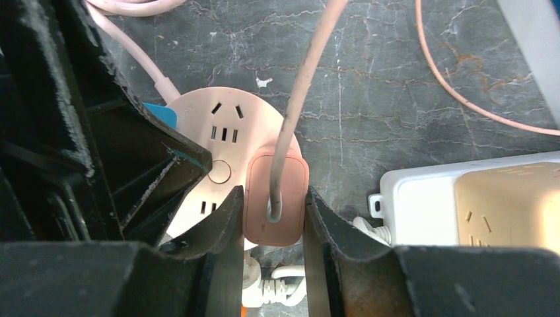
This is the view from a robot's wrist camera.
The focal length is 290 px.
Let me know whether the surface at column 350, row 244 is farther from the camera than 0.16 metres.
[1] No
[2] Yes
Answer: [1] No
Find the distance between the surface at column 272, row 211 and the camera.
[1] 0.014 metres
[2] 0.029 metres
[3] 0.060 metres
[4] 0.124 metres
Answer: [4] 0.124 metres
Work out whether the surface at column 521, row 129 or the surface at column 112, row 139 is the more distant one.
[1] the surface at column 521, row 129
[2] the surface at column 112, row 139
Answer: [1] the surface at column 521, row 129
Which one is more distant from the lens: the surface at column 90, row 111 or the surface at column 338, row 167?
[1] the surface at column 90, row 111
[2] the surface at column 338, row 167
Answer: [2] the surface at column 338, row 167
In three-dimensional space, how far apart are the surface at column 338, row 167 and the surface at column 292, row 20?
[1] 0.030 metres
[2] 0.056 metres
[3] 0.103 metres
[4] 0.190 metres
Answer: [3] 0.103 metres
